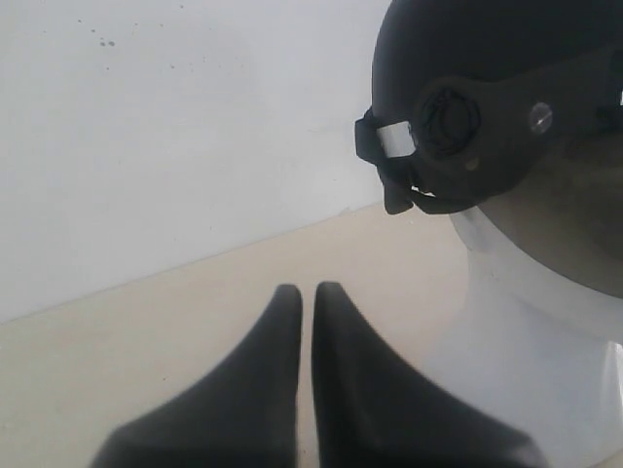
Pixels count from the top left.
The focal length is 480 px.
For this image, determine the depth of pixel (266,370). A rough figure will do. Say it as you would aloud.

Seventy-five millimetres.

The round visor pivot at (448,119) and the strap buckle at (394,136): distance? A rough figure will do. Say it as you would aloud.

Forty-nine millimetres.

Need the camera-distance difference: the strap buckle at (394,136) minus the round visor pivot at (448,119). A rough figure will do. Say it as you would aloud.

Forty-four millimetres.

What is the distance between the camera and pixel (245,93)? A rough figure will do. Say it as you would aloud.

Six hundred sixty-six millimetres.

